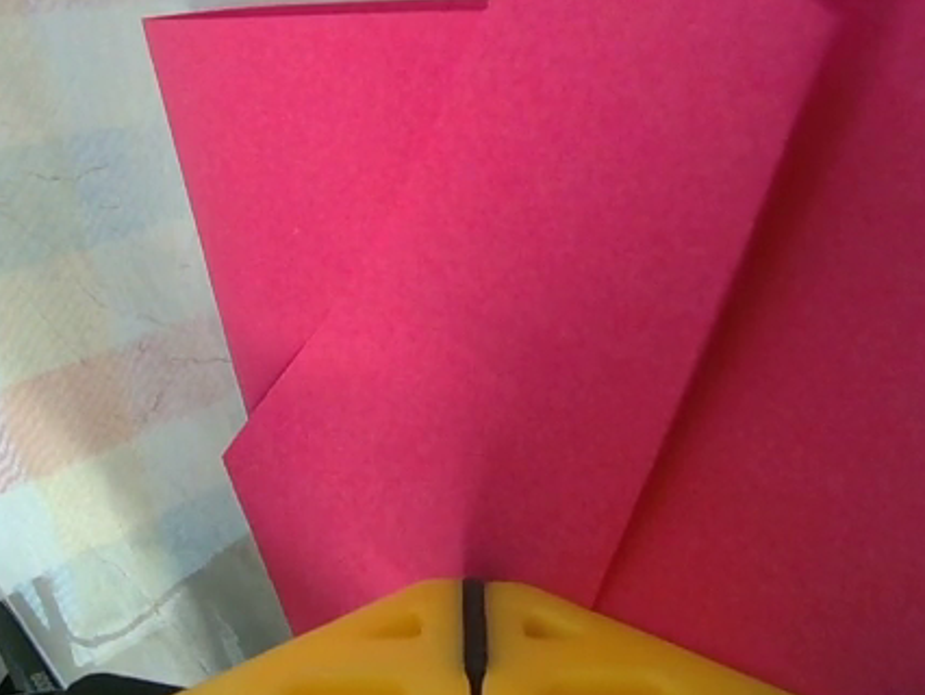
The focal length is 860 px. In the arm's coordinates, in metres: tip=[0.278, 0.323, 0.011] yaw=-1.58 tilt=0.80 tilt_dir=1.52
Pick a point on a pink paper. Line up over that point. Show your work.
Pink paper: at (467, 422)
Where the gripper would land: (487, 620)
Error right in the picture ≈ 0.001 m
Error up in the picture ≈ 0.027 m
Picture right, in the arm's axes = (cos(yaw), sin(yaw)) = (cos(-1.58), sin(-1.58)) = (-0.009, -1.000)
Picture up, in the arm's axes = (-sin(yaw), cos(yaw)) = (1.000, -0.009)
Move = error right · picture right + error up · picture up = 0.001 · (-0.009, -1.000) + 0.027 · (1.000, -0.009) = (0.027, -0.001) m
Target = tip + move = (0.278, 0.323) + (0.027, -0.001) = (0.305, 0.322) m
Length of the move = √(0.027² + (-0.001)²) = 0.027 m
Already lined up (within 0.02 m)? 0.027 ≥ 0.02, so no
